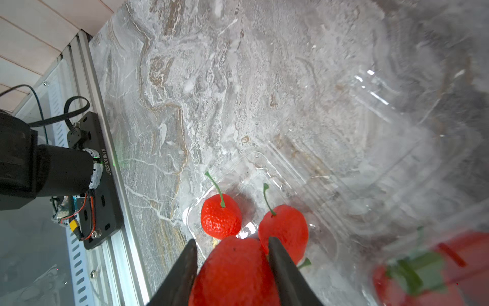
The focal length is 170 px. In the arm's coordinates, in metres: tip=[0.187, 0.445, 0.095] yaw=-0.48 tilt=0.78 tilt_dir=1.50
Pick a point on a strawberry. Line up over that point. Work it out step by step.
Strawberry: pixel (221, 218)
Where the gripper would land: (235, 248)
Offset right in the picture ≈ -0.028 m
Offset up in the picture ≈ 0.009 m
Picture right, in the arm's axes = (cos(yaw), sin(yaw)) = (cos(-0.48), sin(-0.48)) = (0.887, -0.462)
Picture up, in the arm's axes = (-sin(yaw), cos(yaw)) = (0.462, 0.887)
Move = offset right × picture right + offset up × picture up = -0.028 × (0.887, -0.462) + 0.009 × (0.462, 0.887) = (-0.021, 0.021) m
New position = tip + move = (0.187, 0.445) + (-0.021, 0.021) = (0.166, 0.466) m
Length of the move = √((-0.021)² + 0.021²) = 0.030 m
Lined up to begin with (within 0.02 m)? 0.030 ≥ 0.02, so no
